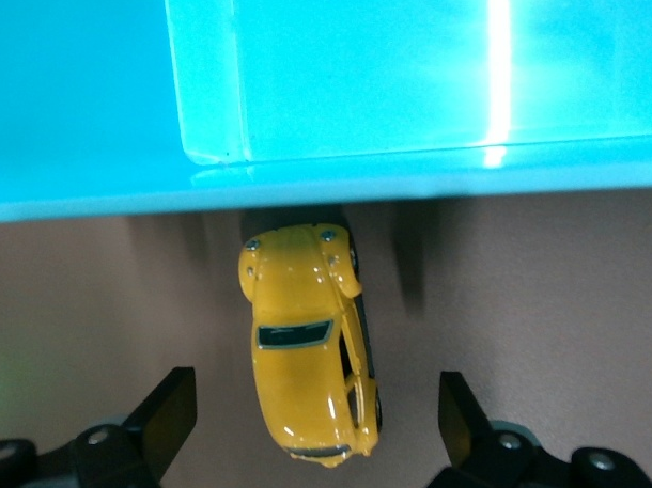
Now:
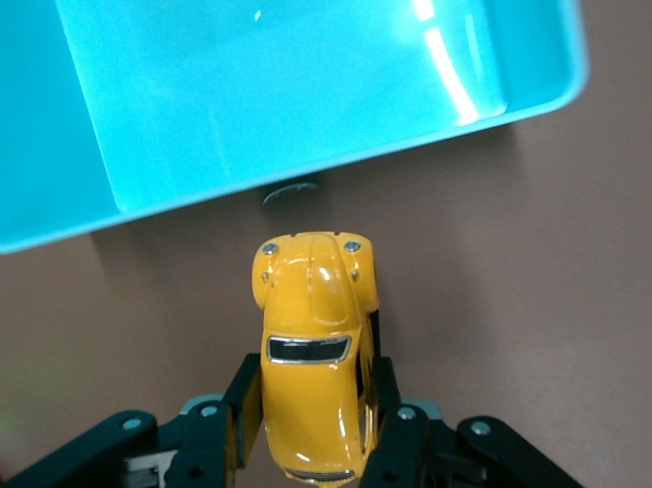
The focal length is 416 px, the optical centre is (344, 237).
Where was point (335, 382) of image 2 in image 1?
moved
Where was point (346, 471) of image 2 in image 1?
moved
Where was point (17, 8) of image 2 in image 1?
out of view
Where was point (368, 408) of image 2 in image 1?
moved
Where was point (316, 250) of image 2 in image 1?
moved
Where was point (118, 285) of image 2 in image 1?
[158, 286]
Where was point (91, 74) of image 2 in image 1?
out of view
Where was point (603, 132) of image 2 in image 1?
out of view
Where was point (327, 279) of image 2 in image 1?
moved
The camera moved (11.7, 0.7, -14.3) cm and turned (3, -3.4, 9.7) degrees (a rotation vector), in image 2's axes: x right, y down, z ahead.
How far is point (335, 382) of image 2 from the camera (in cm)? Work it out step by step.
In image 1: it moved, so can't triangulate
Estimated depth ≈ 13.7 cm
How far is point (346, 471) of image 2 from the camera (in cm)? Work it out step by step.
In image 1: it moved, so can't triangulate
Estimated depth ≈ 14.5 cm
